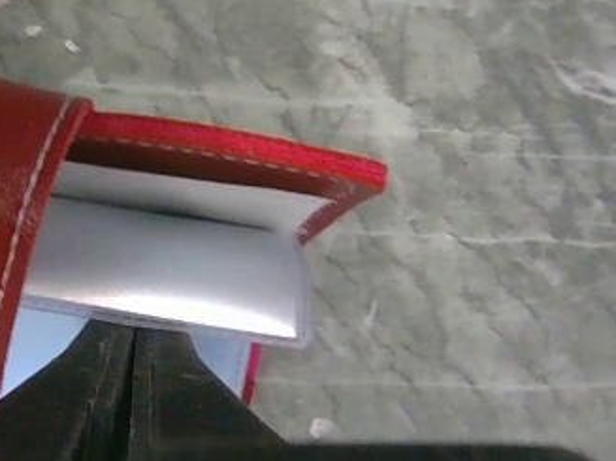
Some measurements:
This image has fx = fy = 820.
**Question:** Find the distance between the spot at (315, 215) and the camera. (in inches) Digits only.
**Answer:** 4.8

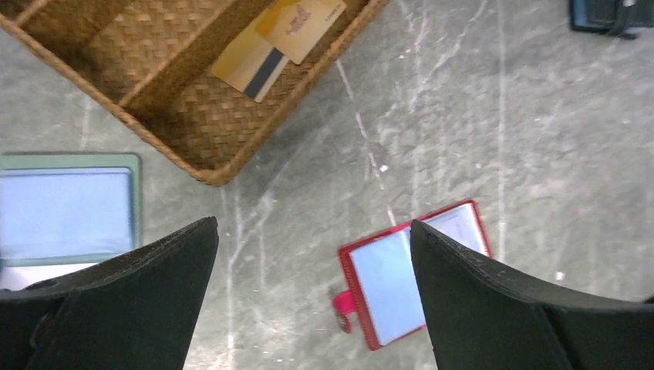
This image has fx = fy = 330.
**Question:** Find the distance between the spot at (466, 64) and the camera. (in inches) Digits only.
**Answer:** 14.5

